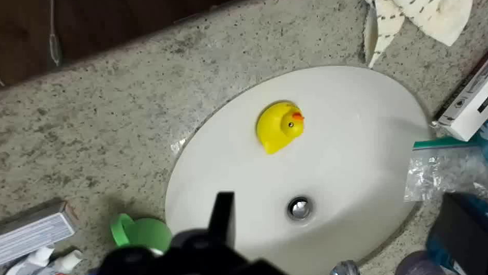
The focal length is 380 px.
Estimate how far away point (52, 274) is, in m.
0.490
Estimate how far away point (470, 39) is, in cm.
53.4
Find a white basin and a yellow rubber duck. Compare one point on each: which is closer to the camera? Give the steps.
White basin: pixel (341, 165), depth ≈ 59.1 cm
Yellow rubber duck: pixel (279, 127), depth ≈ 52.5 cm
Compare the depths: 52.5 < 59.1
Closer: yellow rubber duck
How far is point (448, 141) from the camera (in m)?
0.583
